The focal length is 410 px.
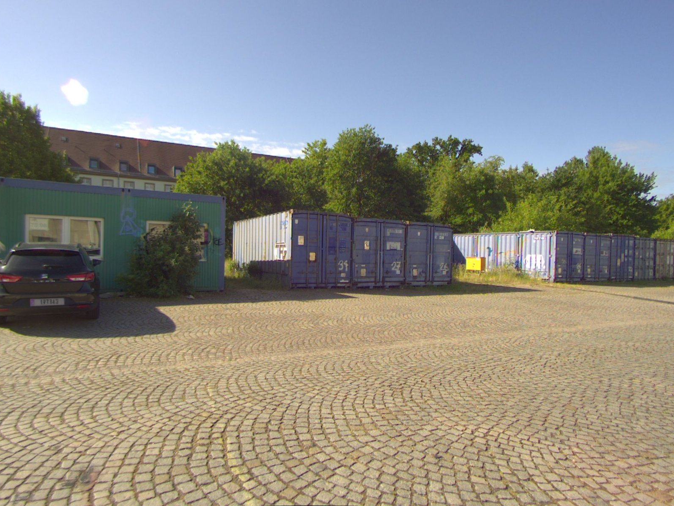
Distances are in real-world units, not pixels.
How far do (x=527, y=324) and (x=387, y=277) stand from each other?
294 inches

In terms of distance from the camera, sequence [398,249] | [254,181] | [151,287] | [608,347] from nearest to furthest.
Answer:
[608,347], [151,287], [398,249], [254,181]

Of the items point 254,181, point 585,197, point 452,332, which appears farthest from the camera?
point 585,197

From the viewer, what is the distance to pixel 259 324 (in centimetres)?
775

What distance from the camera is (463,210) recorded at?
49.0 metres

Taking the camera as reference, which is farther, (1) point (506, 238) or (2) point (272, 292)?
(1) point (506, 238)

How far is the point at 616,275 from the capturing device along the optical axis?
25.0 metres

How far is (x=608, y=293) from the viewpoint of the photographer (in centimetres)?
1644

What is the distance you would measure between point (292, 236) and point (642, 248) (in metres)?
23.6

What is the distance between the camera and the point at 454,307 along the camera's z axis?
11267 millimetres

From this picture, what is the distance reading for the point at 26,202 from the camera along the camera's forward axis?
10.5 m

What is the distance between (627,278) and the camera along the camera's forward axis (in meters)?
24.7

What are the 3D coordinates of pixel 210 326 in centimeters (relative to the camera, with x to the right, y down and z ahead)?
(-236, 131, 762)

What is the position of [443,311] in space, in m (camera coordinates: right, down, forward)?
(2.65, 1.41, 10.55)

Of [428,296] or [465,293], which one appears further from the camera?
[465,293]

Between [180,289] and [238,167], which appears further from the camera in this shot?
[238,167]

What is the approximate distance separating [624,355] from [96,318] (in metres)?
8.99

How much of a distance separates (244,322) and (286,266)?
6.46 metres

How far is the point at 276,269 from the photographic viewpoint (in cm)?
1523

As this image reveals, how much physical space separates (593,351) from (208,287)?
1044 cm

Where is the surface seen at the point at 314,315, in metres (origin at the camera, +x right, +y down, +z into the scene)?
(-0.50, 1.30, 9.02)

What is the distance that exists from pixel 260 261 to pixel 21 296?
34.8 ft

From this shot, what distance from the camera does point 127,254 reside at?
11.6 m
